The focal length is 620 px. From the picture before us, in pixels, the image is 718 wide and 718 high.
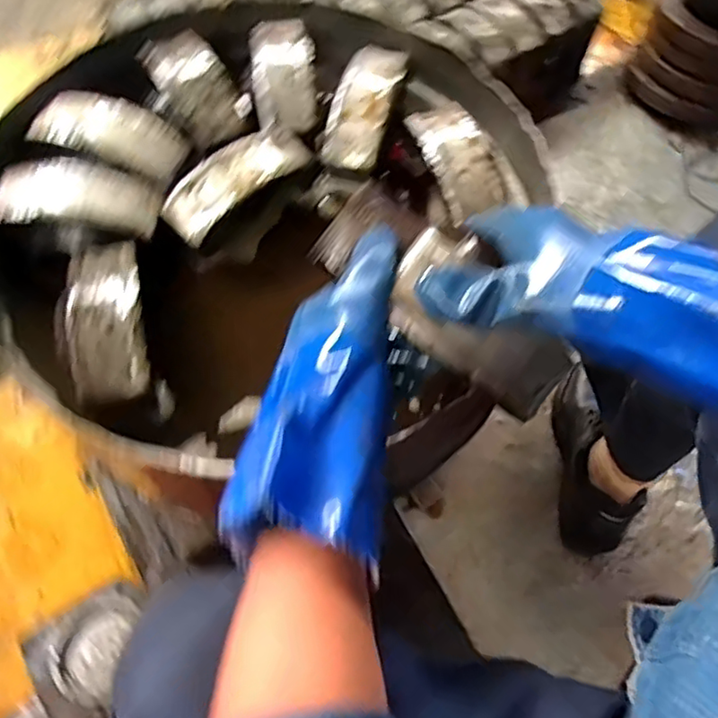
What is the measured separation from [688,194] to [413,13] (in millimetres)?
602

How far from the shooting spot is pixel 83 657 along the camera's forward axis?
2.594ft

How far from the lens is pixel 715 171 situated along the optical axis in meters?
1.181

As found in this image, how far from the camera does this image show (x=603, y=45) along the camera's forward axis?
1.317 metres

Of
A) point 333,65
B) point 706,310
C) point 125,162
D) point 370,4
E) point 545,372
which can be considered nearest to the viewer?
point 706,310

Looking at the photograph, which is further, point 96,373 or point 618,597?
point 618,597

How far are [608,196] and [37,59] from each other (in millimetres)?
1195

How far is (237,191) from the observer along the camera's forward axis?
2.068ft

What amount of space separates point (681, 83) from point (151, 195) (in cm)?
101.2

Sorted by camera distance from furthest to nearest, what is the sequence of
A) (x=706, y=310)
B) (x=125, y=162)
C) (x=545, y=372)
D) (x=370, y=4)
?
(x=370, y=4) → (x=125, y=162) → (x=545, y=372) → (x=706, y=310)

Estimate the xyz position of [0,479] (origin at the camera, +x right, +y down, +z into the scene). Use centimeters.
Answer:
(-53.2, 17.9, 91.7)

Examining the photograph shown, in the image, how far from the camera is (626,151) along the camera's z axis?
1.189 meters

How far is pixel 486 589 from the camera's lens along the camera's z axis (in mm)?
820

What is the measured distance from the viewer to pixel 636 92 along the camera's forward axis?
1178 mm

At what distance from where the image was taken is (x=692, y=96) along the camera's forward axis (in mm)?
1146

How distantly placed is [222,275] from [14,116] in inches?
10.69

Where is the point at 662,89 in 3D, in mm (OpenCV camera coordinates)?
(569, -505, 1157)

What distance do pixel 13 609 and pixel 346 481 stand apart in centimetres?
75.7

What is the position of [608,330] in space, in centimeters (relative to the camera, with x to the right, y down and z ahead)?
(13.5, -1.5, 33.6)

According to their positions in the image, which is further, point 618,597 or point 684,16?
point 684,16

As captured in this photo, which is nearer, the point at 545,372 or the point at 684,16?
the point at 545,372

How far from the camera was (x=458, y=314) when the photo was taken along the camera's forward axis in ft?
1.205

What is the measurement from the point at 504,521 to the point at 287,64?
0.656 meters
